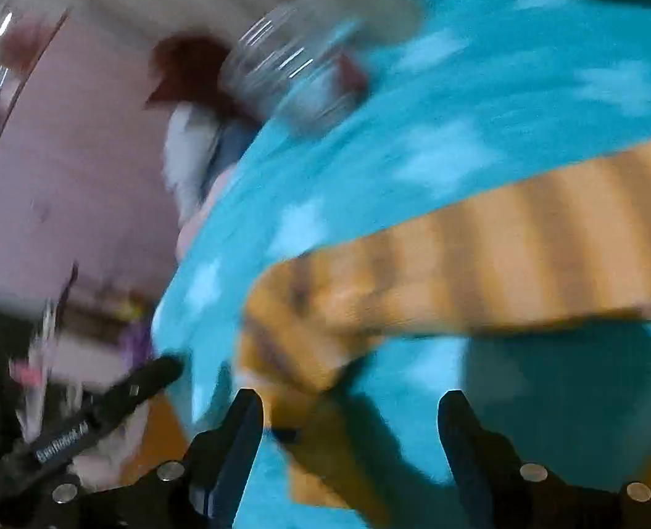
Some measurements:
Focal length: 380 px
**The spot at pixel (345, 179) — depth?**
It's 242 mm away.

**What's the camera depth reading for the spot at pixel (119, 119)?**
1345 mm.

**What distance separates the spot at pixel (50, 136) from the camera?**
Approximately 1195 mm.

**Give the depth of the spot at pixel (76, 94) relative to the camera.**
The depth is 1185 mm.

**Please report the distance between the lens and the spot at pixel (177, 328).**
Estimated at 314 mm.

